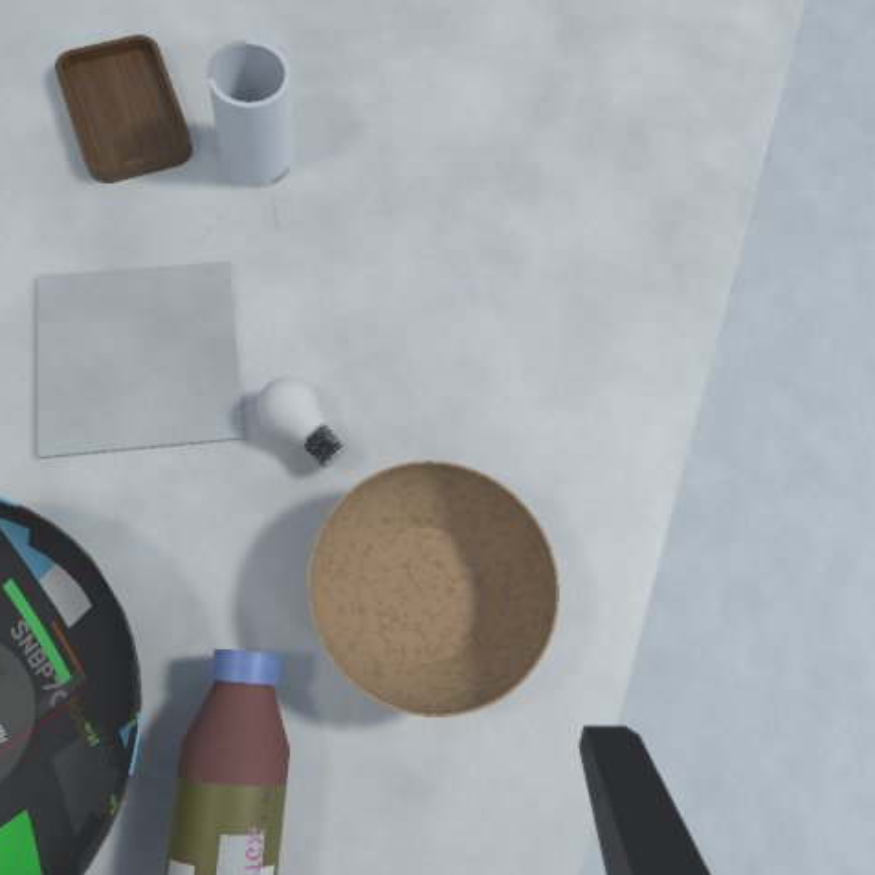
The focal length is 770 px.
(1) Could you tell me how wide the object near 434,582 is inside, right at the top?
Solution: Approximately 10.9 centimeters.
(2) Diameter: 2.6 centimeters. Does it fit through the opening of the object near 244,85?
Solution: Yes.
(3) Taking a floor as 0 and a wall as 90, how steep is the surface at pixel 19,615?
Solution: Approximately 30°.
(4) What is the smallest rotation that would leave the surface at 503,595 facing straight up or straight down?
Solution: Approximately 47°.
